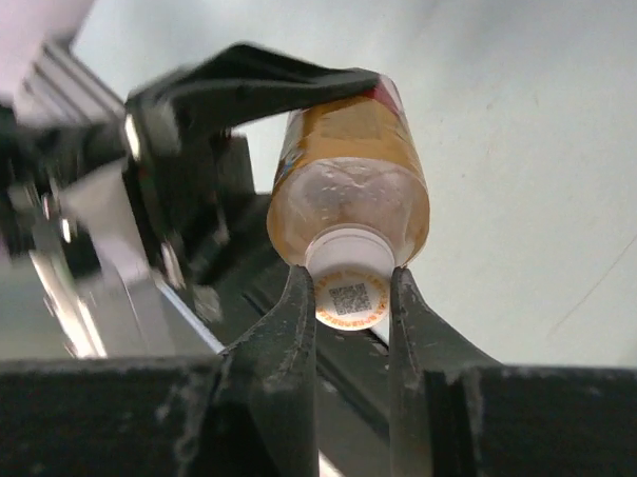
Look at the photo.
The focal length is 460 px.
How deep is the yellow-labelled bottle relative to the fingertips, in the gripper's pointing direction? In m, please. Roughly 0.028 m.
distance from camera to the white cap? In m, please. Maybe 0.140 m.
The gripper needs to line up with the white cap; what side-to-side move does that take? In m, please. 0.002 m left.
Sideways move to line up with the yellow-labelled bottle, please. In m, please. 0.002 m left to line up with the yellow-labelled bottle.
